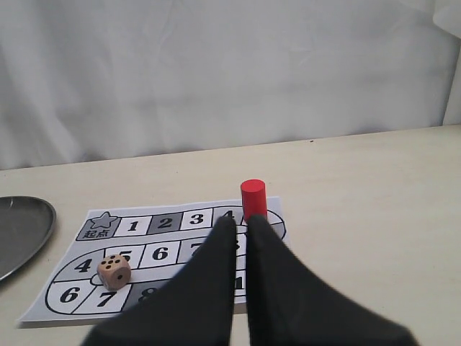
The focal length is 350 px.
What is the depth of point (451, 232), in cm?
43.6
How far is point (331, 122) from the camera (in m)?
0.726
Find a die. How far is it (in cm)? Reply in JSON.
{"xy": [114, 271], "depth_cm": 39.5}
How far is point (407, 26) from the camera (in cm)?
65.0
